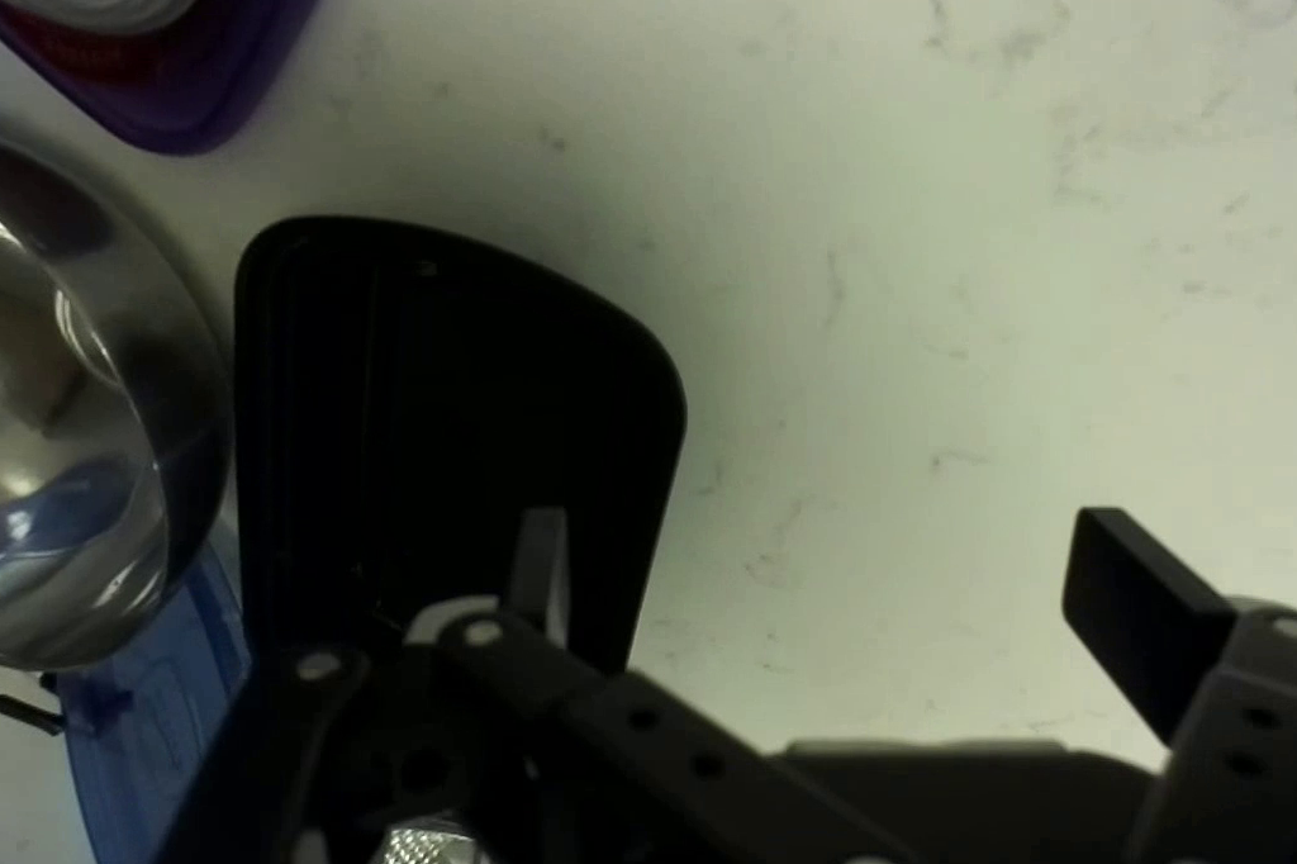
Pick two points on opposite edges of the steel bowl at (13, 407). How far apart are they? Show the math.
True size ≈ 18.5 cm
Edge pixels: (31, 156), (31, 670)
Size in the image = 670 - 156 = 514 px
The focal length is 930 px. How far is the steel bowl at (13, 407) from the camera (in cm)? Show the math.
Distance = focal length × true size / size in the image = 930 × 18.5 / 514 = 33.5 cm
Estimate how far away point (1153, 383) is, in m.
0.275
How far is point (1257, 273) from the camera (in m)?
0.254
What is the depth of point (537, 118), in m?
0.297
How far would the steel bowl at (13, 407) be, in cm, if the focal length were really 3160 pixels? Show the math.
Distance = focal length × true size / size in the image = 3160 × 18.5 / 514 = 113.7 cm
